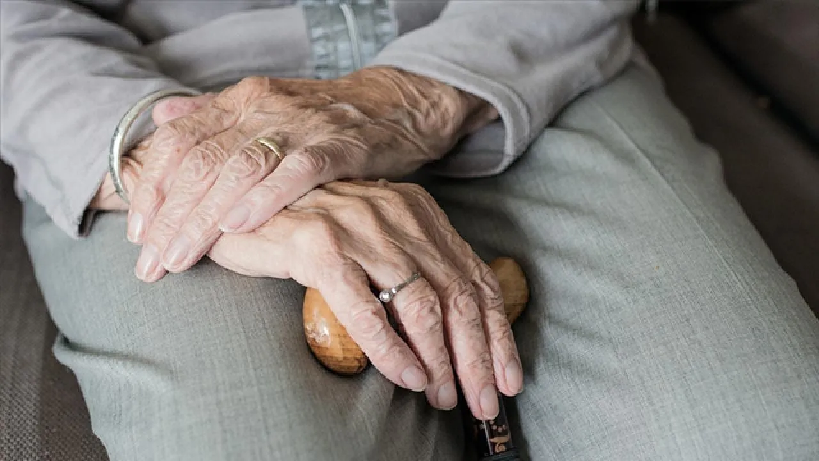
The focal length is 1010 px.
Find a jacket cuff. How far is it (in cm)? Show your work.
Pixel: (485, 140)
Edges: (388, 48), (512, 160)
Apparent span = √((512 − 388)² + (160 − 48)²) = 167 px
Actual span ≈ 9.2 cm
Depth = focal length × actual span / apparent span = 1010 × 9.2 / 167 = 55.6 cm
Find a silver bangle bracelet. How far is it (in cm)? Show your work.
Pixel: (126, 127)
Edges: (111, 178), (162, 89)
Apparent span = √((162 − 111)² + (178 − 89)²) = 103 px
Actual span ≈ 5.1 cm
Depth = focal length × actual span / apparent span = 1010 × 5.1 / 103 = 50.0 cm
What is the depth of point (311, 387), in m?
0.446
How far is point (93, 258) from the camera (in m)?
0.507
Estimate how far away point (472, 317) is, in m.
0.472
